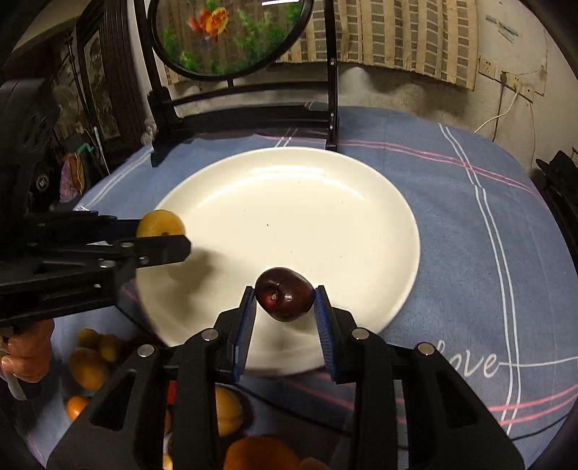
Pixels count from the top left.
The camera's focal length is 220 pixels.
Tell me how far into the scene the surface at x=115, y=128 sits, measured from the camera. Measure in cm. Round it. 105
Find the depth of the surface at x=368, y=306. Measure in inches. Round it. 5
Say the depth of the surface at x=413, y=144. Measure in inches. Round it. 12
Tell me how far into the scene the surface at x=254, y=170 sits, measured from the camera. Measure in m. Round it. 0.26
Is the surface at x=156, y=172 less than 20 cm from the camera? Nope
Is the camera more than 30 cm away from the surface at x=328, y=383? Nope
